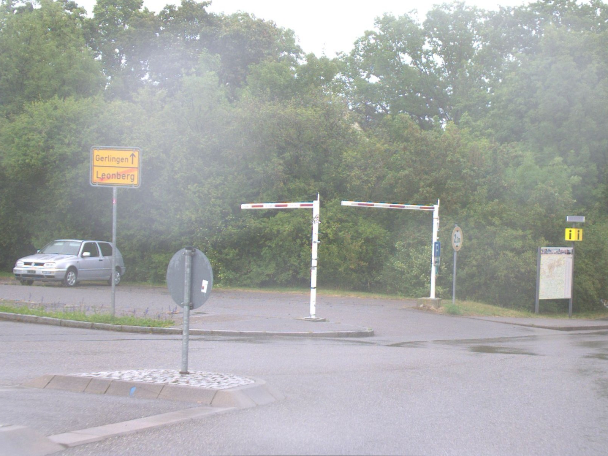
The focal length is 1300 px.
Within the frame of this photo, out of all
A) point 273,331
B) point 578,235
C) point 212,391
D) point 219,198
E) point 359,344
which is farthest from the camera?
point 219,198

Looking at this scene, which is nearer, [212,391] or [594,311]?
[212,391]

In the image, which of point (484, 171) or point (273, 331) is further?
point (484, 171)

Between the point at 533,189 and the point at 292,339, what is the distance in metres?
26.8

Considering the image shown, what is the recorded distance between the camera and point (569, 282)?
38.3 m

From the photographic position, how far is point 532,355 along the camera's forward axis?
20.4 meters

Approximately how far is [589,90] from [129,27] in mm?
25140

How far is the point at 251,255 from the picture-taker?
41543mm

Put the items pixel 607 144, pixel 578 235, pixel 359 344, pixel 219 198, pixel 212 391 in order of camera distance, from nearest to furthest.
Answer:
pixel 212 391
pixel 359 344
pixel 578 235
pixel 219 198
pixel 607 144

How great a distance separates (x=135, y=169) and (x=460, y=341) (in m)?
6.45

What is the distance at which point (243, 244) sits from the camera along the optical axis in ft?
136

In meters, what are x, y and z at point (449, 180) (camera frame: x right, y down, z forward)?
(4.67, -1.50, 41.65)

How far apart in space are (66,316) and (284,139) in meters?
20.8

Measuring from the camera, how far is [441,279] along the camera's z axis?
3837 cm

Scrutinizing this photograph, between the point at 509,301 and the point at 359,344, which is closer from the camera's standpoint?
the point at 359,344

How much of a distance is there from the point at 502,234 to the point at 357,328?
59.3 feet

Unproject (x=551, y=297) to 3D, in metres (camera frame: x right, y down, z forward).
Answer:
(7.47, 2.08, 39.23)

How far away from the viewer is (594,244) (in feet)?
135

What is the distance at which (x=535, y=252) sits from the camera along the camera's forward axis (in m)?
38.7

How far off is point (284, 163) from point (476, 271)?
731cm

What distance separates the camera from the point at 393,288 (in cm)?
3890

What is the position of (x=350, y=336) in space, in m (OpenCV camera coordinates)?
(0.79, 1.84, 22.30)

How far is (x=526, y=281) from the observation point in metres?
39.7
